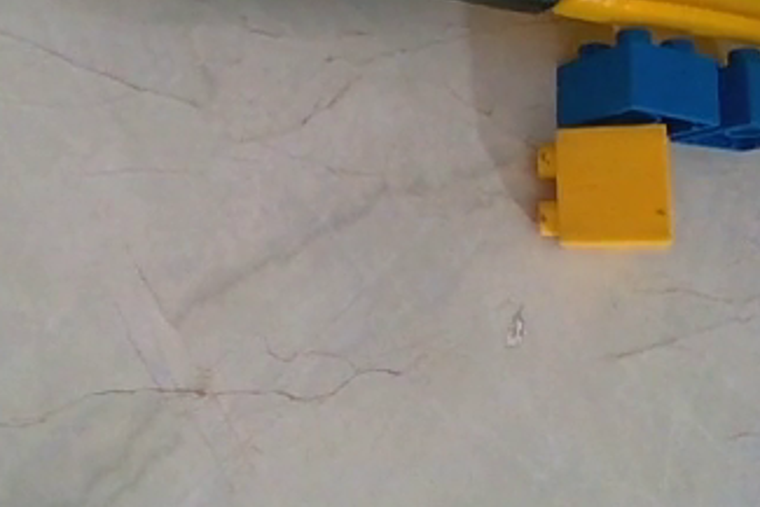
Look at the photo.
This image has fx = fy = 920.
(1) Could a small leftward step, from the camera's view, help line the gripper up with the blue lego located at (691, 82)?
Solution: No
(2) Were the blue lego located at (691, 82) dragged directly away from the gripper, would it drift right or left in this view?
Solution: Right
